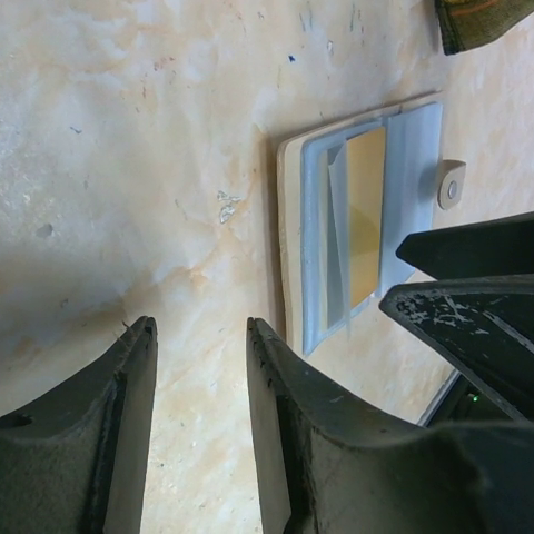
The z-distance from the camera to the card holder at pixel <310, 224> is 0.20 m.
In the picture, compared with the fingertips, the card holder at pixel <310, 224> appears higher.
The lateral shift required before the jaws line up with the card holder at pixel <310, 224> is 0.05 m to the right.
